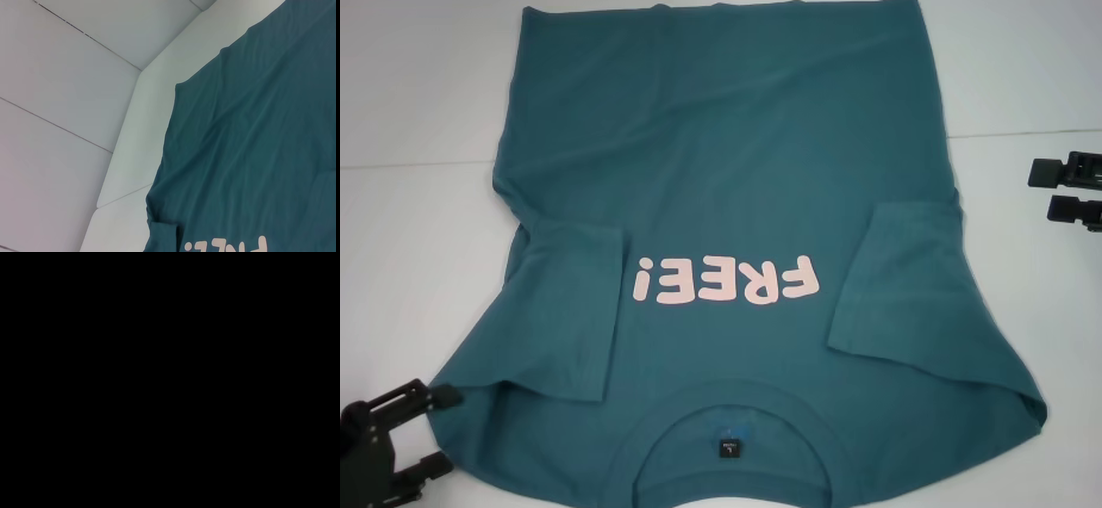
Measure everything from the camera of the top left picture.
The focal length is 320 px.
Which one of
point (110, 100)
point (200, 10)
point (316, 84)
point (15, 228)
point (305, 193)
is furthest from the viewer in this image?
point (110, 100)

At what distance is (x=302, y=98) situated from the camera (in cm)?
45.4

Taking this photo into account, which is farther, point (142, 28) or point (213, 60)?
point (142, 28)

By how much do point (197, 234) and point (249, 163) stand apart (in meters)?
0.140

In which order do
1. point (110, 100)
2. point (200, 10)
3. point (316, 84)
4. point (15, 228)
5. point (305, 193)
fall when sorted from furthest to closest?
point (110, 100), point (200, 10), point (15, 228), point (316, 84), point (305, 193)

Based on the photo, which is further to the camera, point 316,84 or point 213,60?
point 213,60

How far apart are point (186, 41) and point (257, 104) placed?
0.543m

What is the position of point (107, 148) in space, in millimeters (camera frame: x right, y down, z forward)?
(-222, 74, 1110)

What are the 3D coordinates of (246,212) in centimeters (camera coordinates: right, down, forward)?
(10.3, 11.7, 43.8)

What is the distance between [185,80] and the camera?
86.0 centimetres

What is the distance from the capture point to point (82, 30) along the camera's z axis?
1.181 meters

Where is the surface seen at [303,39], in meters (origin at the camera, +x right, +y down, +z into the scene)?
(0.211, -0.142, 0.514)

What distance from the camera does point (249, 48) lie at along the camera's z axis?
641 millimetres

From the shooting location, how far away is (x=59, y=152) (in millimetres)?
1012

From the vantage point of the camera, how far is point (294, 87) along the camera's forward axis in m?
0.479

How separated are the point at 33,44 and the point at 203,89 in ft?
2.166

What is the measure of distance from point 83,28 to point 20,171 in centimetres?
56.2

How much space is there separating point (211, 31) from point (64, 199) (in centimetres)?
65.5

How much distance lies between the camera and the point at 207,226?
492 mm

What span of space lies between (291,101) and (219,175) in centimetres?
16.2

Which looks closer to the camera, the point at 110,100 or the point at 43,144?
the point at 43,144

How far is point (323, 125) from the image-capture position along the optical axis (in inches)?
15.76

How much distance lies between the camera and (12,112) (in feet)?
3.184
